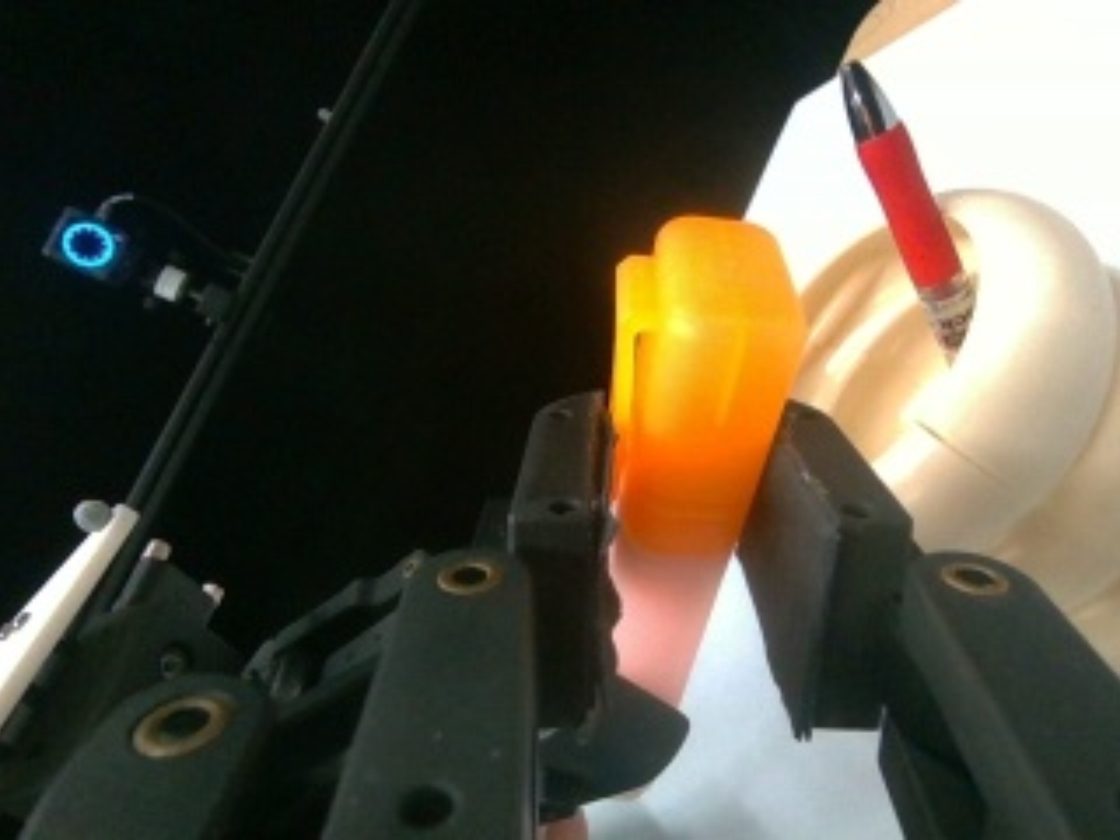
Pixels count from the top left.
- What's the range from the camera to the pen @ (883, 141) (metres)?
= 0.168
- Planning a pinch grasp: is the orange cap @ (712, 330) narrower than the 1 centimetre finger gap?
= no
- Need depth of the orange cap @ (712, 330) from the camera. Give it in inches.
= 3.2
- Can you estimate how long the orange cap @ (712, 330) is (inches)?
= 1.7
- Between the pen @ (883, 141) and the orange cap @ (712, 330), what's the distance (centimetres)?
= 11.2
